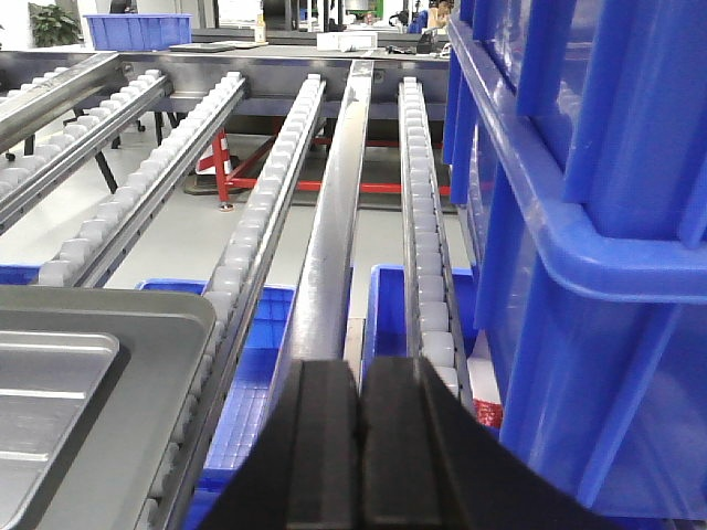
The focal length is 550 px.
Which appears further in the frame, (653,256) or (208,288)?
(208,288)

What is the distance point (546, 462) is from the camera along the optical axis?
10.09 inches

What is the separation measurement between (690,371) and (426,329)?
0.220m

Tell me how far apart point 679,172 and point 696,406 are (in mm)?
114

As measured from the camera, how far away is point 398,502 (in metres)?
0.074

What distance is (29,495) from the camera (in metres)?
0.276

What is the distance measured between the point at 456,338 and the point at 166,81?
80.3cm

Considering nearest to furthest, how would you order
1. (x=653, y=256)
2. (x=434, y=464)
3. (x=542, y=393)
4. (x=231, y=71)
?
(x=434, y=464), (x=653, y=256), (x=542, y=393), (x=231, y=71)

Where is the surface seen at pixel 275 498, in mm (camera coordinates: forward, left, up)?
(73, 10, -33)

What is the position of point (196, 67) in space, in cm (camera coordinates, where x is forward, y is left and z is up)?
(98.5, 28.0, 32.1)

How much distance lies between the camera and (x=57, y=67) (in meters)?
1.037

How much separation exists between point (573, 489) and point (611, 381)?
0.074 metres

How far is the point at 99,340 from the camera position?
372mm

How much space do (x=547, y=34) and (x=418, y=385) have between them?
0.236m

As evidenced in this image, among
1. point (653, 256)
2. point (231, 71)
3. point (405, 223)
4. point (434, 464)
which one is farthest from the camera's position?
point (231, 71)

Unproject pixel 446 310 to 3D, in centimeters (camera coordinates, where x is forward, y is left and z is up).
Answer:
(44.4, -7.6, -5.2)

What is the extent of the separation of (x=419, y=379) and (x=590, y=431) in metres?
0.181

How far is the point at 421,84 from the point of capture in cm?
101.3

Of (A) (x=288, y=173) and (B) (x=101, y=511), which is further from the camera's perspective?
(A) (x=288, y=173)

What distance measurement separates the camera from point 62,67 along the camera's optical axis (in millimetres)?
1018

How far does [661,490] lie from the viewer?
0.854ft

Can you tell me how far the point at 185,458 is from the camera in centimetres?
33.0

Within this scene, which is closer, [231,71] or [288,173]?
[288,173]
